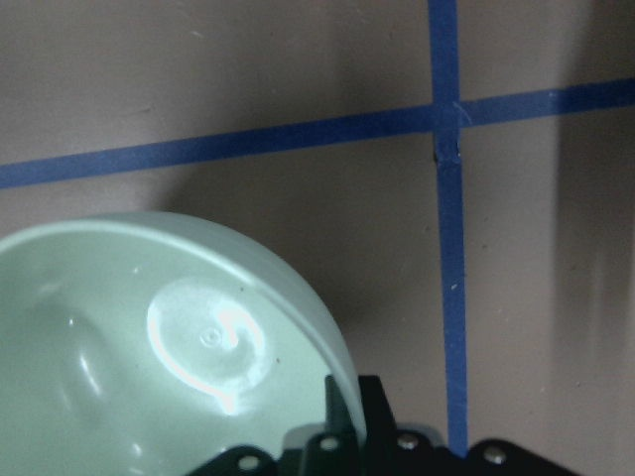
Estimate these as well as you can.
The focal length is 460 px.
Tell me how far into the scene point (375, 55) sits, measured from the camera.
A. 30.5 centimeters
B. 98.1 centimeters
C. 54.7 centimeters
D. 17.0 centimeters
D. 17.0 centimeters
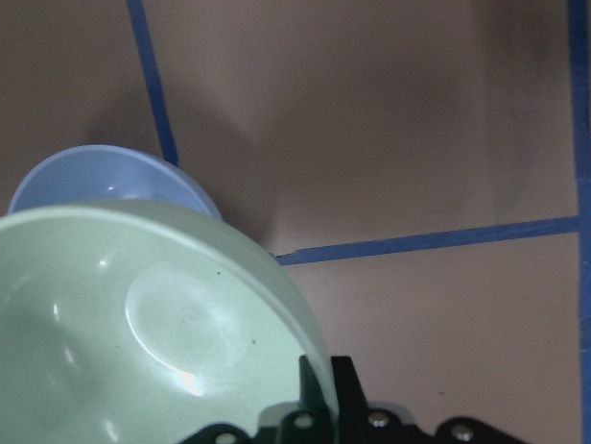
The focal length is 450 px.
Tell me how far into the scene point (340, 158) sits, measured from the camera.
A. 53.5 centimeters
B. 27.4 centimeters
B. 27.4 centimeters
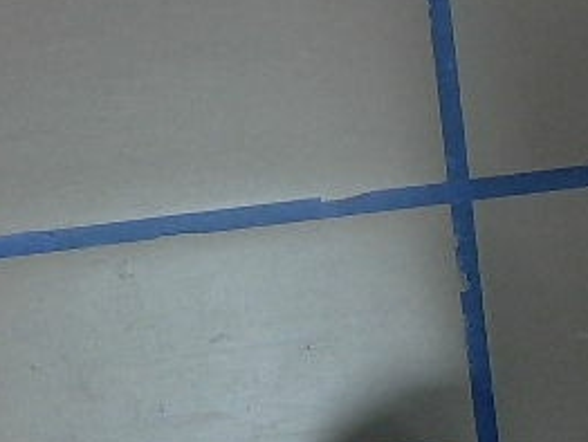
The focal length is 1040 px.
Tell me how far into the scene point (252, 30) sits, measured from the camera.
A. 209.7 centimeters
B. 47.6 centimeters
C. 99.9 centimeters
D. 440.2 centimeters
B. 47.6 centimeters
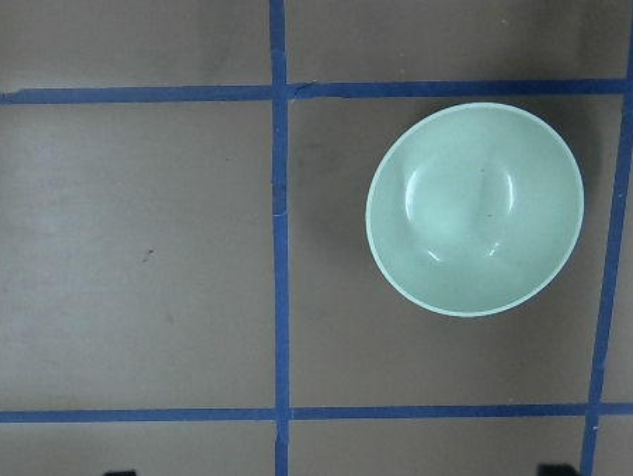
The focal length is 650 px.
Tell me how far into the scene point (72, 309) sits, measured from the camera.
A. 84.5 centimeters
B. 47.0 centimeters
B. 47.0 centimeters
